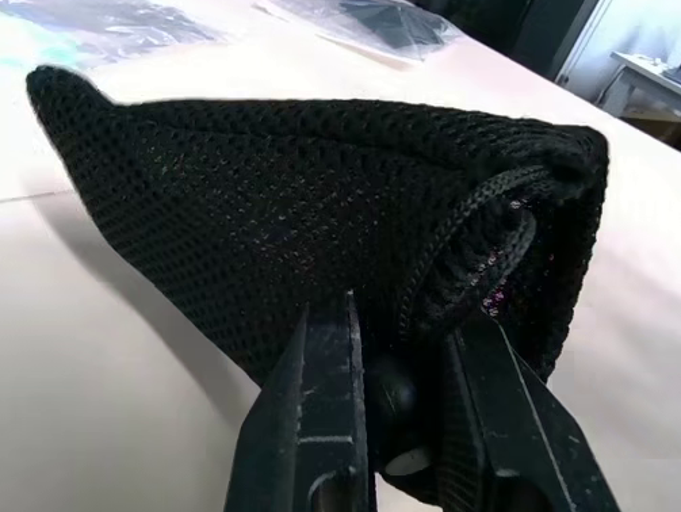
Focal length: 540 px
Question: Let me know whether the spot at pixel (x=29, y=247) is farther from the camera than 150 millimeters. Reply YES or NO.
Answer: YES

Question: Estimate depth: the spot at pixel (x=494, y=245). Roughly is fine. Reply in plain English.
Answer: About 77 millimeters.

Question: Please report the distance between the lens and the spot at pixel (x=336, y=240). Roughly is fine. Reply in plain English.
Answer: The camera is 98 millimeters from the spot at pixel (x=336, y=240).

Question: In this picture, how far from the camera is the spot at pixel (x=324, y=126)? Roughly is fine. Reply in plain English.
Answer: That's 100 millimeters.

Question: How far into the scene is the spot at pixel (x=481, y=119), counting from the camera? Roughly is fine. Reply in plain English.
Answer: Approximately 86 millimeters.

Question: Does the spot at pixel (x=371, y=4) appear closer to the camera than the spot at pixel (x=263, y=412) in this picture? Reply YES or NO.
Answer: NO

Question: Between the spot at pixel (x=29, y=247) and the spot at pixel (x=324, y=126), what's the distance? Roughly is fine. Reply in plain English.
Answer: Straight line: 146 millimeters.

